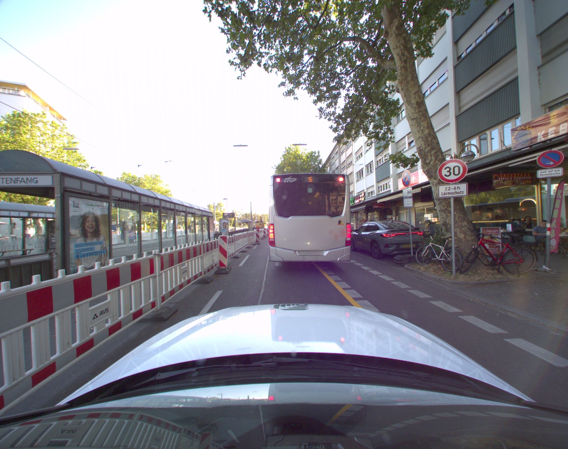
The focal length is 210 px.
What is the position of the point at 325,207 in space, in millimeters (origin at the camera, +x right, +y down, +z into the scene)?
(1128, -465, 6380)

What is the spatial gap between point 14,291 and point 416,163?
390 inches

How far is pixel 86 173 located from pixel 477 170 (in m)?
13.5

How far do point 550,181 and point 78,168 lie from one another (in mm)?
16059

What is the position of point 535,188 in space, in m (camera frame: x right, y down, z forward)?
(9.98, -1.38, 8.58)

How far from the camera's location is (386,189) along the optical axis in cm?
2109

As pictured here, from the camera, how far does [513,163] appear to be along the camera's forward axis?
7.46 m

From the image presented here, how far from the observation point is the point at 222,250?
7094mm

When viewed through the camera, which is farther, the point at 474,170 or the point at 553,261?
the point at 474,170

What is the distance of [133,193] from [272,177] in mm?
4619

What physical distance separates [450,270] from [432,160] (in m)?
2.96

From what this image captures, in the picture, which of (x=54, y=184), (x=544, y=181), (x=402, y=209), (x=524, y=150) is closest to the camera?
(x=54, y=184)

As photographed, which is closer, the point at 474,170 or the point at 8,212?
the point at 474,170

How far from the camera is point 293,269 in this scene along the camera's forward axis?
6.27 meters

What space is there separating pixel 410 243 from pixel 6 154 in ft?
37.0

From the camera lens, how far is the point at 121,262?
2.89 metres

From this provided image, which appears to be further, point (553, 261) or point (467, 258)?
point (553, 261)

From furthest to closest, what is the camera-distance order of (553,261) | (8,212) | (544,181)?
(8,212), (544,181), (553,261)

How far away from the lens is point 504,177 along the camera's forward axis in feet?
27.8

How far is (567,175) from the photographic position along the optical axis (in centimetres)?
764

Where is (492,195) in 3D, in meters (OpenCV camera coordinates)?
(13.73, -1.81, 14.24)

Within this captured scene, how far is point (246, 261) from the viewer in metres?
8.90

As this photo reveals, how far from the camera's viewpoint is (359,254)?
10.3m
